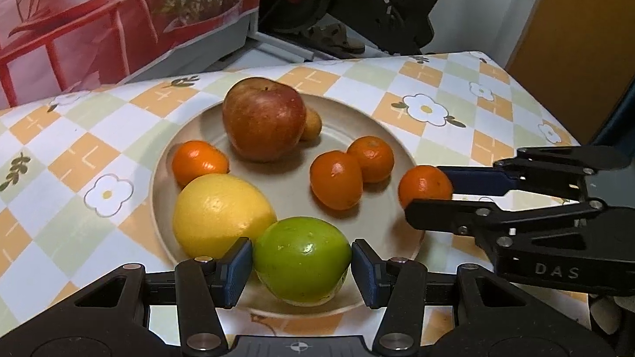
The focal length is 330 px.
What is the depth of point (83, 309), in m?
0.061
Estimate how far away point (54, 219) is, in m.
0.202
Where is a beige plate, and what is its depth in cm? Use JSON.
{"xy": [378, 220], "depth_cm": 23.4}
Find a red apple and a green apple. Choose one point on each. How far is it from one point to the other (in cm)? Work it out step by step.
Red apple: pixel (263, 113), depth ≈ 22.2 cm
Green apple: pixel (300, 256), depth ≈ 13.8 cm
Offset across the image ≈ 7.9 cm
Depth offset = 22.2 - 13.8 = 8.4 cm
Total distance = √(offset across the image² + depth offset²) = √(7.9² + 8.4²) = 11.5 cm
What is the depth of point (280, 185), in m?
0.247
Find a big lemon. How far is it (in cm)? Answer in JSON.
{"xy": [218, 208], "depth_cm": 16.9}
